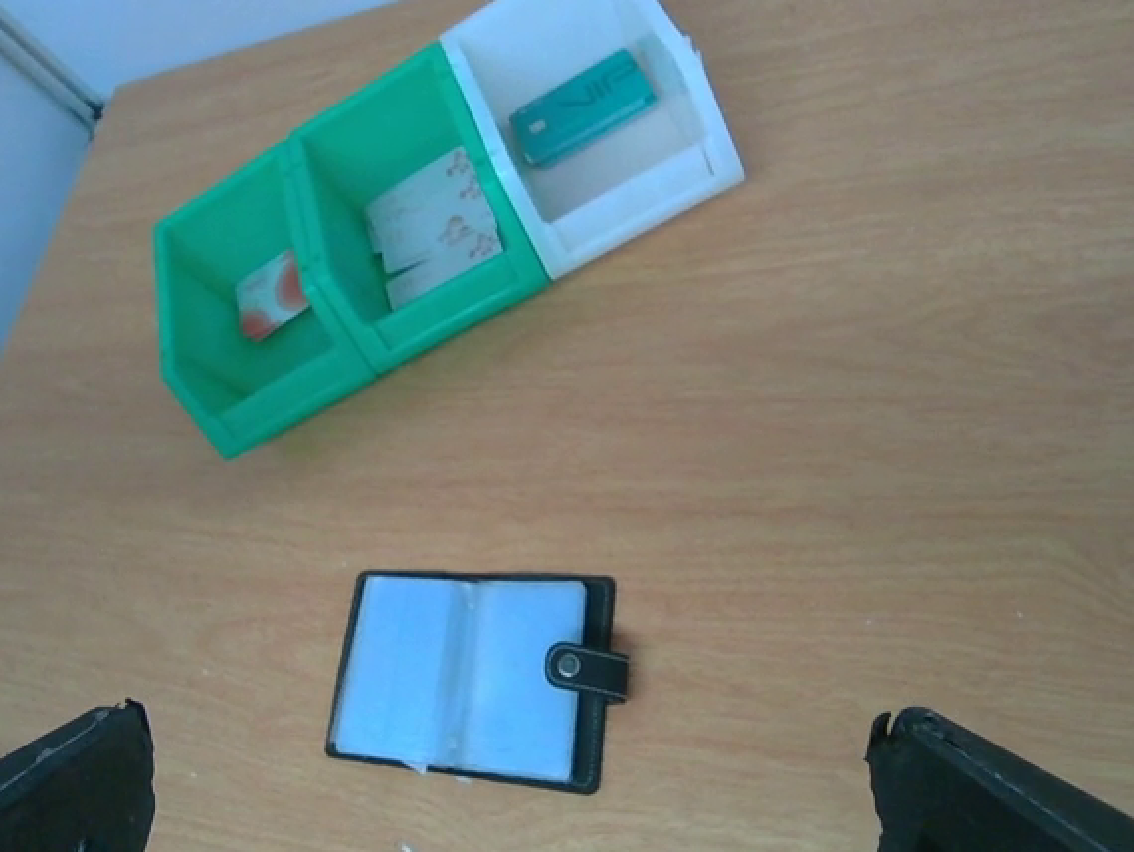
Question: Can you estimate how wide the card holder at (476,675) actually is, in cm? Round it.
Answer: 10 cm.

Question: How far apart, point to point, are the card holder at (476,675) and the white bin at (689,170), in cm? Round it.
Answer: 29 cm.

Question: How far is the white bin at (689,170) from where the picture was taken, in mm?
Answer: 425 mm.

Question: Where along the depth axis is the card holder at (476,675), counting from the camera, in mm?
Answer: 404 mm.

